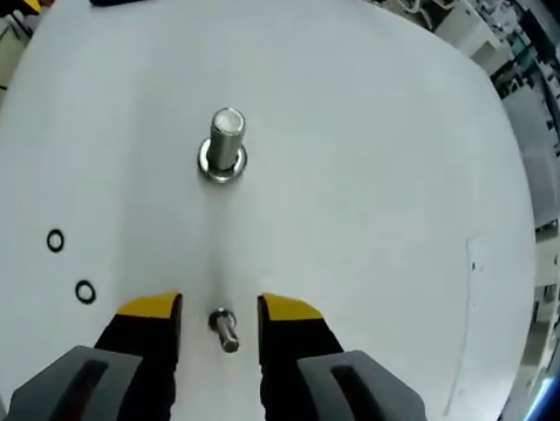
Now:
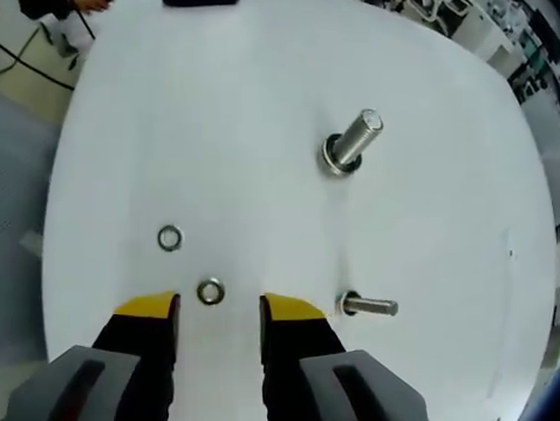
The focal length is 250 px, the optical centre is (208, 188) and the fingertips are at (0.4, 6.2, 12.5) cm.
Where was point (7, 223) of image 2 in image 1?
out of view
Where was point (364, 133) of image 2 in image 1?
[224, 137]
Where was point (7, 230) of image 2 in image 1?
out of view
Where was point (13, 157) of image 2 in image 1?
out of view
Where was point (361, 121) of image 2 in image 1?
[217, 124]
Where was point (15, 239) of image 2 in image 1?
out of view
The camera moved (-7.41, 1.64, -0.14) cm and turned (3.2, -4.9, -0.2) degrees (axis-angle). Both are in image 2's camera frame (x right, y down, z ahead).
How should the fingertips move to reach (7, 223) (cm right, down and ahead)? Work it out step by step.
Same point in image 1: out of view, so can't triangulate
Depth by eye ≈ 16.8 cm
Right of the camera ≈ -18.0 cm
Down from the camera ≈ 3.1 cm
Offset = (right, down, depth) - fingertips = (-18.0, 3.1, 16.8) - (0.4, 6.2, 12.5) = (-18.4, -3.1, 4.3) cm
Between the fingers? no
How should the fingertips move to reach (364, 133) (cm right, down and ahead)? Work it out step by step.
Same point in image 1: (224, 137)
Lens distortion: too large to triangulate
Depth by eye ≈ 13.4 cm
Right of the camera ≈ 10.0 cm
Down from the camera ≈ -3.5 cm
Offset = (right, down, depth) - fingertips = (10.0, -3.5, 13.4) - (0.4, 6.2, 12.5) = (9.6, -9.7, 0.9) cm
Between the fingers? no
